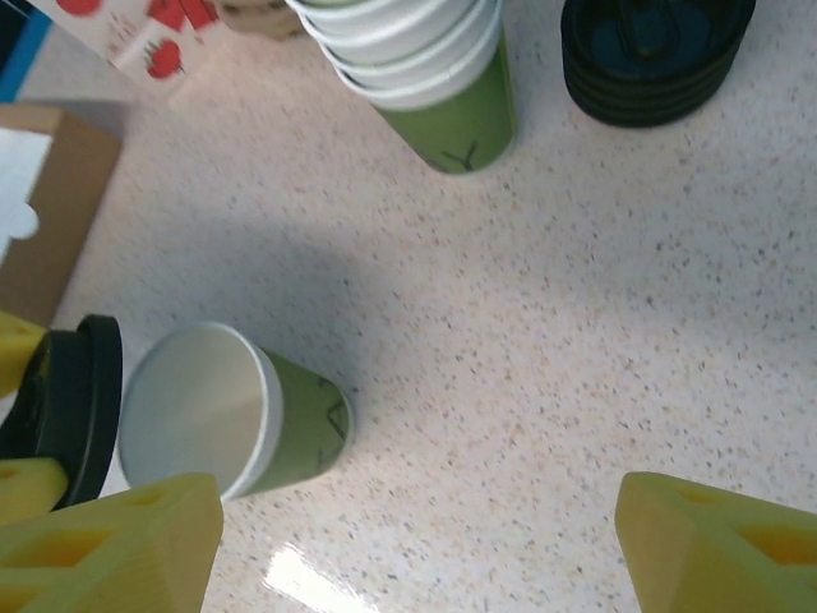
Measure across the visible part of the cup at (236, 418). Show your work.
Actual span ≈ 6.9 cm
Edge pixels: (225, 500), (248, 339)
Span in the image = sqrt((248 - 225)^2 + (500 - 339)^2) = 163 px
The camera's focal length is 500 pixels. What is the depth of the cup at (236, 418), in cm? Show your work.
Distance from the camera = focal length * actual span / span in the image = 500 * 6.9 / 163 = 21.2 cm
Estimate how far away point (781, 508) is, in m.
0.072
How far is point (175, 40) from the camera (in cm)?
43.9
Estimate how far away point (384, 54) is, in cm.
20.7
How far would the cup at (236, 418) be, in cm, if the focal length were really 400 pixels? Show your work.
Distance from the camera = focal length * actual span / span in the image = 400 * 6.9 / 163 = 16.9 cm
